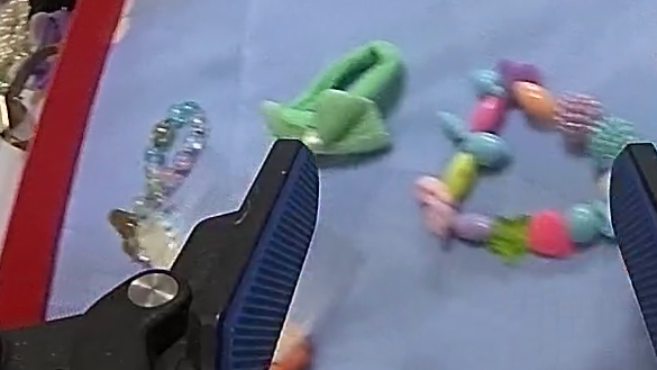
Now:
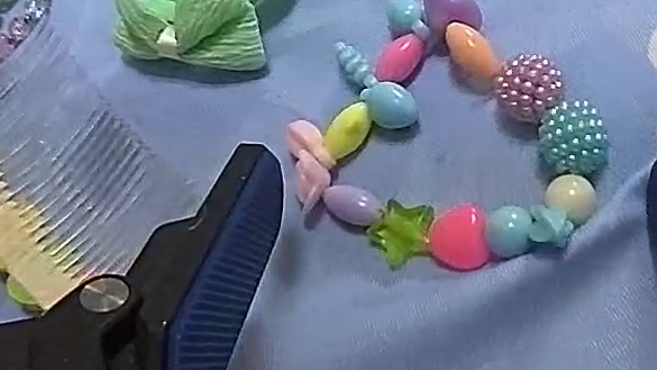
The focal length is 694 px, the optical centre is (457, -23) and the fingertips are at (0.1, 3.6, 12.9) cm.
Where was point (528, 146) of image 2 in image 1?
[586, 159]
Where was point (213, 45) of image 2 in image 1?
[348, 136]
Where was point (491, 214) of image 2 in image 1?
[567, 212]
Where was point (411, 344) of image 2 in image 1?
[533, 319]
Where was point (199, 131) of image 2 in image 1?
[351, 202]
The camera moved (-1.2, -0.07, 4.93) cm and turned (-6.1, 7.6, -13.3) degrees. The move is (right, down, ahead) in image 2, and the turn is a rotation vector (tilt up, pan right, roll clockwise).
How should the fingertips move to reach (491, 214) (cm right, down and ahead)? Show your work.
In image 1: (567, 212)
Lens distortion: too large to triangulate
Estimated depth ≈ 12.3 cm
Right of the camera ≈ 0.6 cm
Down from the camera ≈ 4.4 cm
From the fingertips = (right, down, depth) - fingertips = (0.6, 4.4, 12.3) - (0.1, 3.6, 12.9) = (0.5, 0.8, -0.6) cm
Would closing now pinch that exact spot? yes
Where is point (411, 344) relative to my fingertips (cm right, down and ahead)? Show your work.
In image 1: (533, 319)
Lens distortion: large, but it mostly cancels out here
Corrected for the turn = (533, 319) rotated by (6.1, -7.6, 13.3) degrees = (371, 230)
Disparity in y = 230 - 344 = -114 px
Pixels from centre = 230 - (-23) = 253 px
Depth = (focal length * move down - pixels from centre * move ahead) / disparity = (694 * (-0.07) - 253 * 4.93) / (-114) = (-48.58 - 1247.29) / (-114) = -1295.87 / (-114) = 11.4 cm
Right of the camera ≈ -0.8 cm
Down from the camera ≈ 6.7 cm
From the fingertips = (right, down, depth) - fingertips = (-0.8, 6.7, 11.4) - (0.1, 3.6, 12.9) = (-0.9, 3.1, -1.5) cm
Would closing now pinch that exact spot? no
